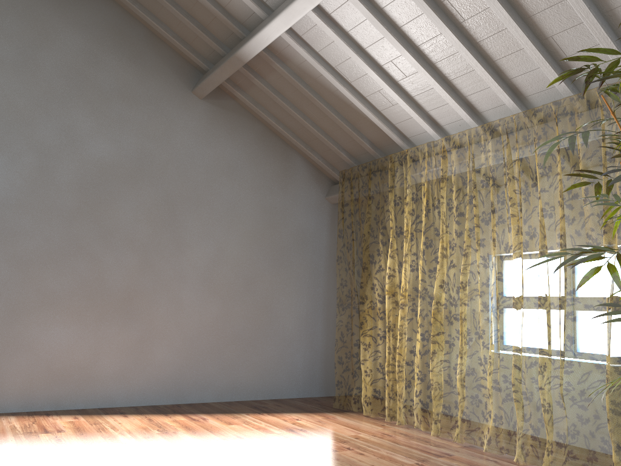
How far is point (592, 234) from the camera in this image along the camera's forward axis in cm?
1023

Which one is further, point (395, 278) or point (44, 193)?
point (395, 278)

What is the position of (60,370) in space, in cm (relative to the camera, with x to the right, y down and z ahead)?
(-225, 123, 483)

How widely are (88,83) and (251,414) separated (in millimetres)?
3530

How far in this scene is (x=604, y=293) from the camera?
1034cm

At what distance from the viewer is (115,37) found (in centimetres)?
539

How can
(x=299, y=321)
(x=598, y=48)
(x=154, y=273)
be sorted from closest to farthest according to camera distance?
(x=598, y=48), (x=154, y=273), (x=299, y=321)

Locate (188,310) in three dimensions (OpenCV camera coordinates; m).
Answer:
(-1.26, 0.79, 5.53)

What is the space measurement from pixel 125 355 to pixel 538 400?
9295 millimetres

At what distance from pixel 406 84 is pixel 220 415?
3.38 meters

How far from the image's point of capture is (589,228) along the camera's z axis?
9.93 meters

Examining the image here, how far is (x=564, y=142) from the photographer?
11.3m

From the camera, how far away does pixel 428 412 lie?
44.3 ft

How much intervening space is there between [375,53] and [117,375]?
147 inches

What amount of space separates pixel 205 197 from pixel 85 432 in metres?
2.61

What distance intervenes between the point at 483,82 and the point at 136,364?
4028mm

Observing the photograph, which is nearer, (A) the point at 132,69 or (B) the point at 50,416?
(B) the point at 50,416

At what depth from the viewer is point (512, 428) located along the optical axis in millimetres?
11626

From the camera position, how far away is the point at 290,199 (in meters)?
6.32

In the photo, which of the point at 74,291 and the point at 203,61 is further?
the point at 203,61

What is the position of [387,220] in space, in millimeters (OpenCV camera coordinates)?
(2272, -368, 15929)

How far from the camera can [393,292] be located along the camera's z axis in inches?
928

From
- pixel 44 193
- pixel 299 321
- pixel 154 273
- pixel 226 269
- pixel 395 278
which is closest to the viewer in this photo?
pixel 44 193
